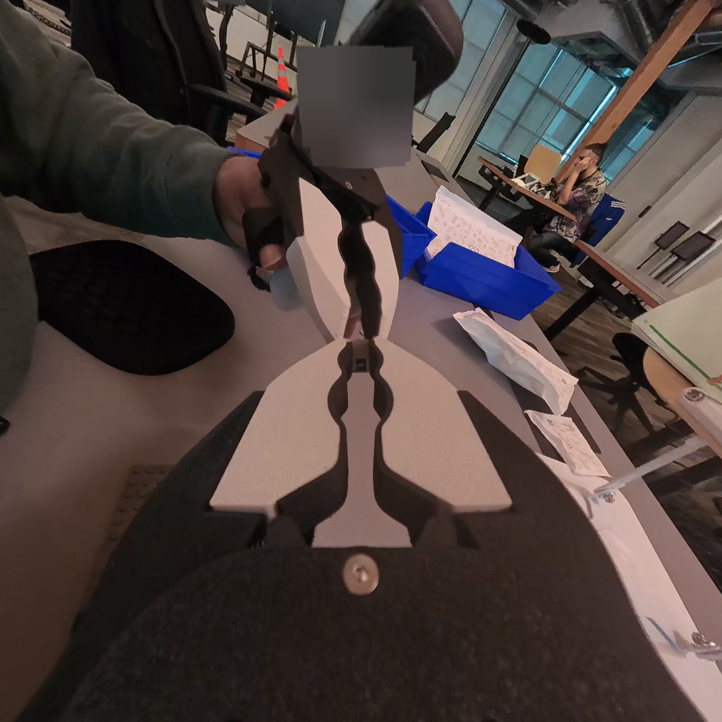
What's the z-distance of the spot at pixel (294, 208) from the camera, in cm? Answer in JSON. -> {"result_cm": 15.0}
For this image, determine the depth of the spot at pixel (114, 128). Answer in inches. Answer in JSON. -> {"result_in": 9.9}
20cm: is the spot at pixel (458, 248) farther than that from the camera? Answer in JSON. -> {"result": true}
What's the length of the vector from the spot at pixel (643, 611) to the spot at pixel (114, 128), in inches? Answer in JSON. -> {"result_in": 25.3}
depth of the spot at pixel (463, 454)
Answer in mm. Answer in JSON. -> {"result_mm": 75}
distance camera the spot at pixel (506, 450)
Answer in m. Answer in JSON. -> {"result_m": 0.076}
